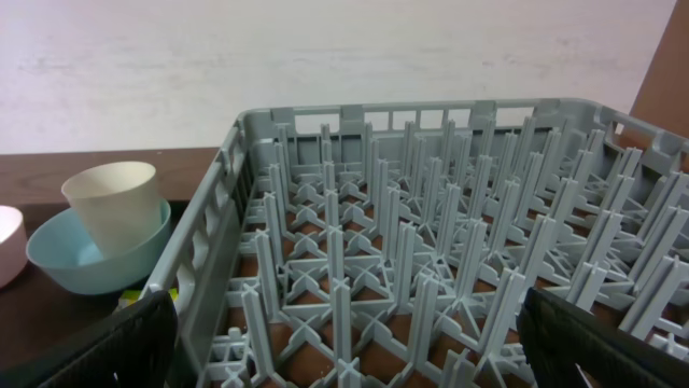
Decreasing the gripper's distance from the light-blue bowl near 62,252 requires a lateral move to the left.
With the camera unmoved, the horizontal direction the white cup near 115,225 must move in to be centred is right.
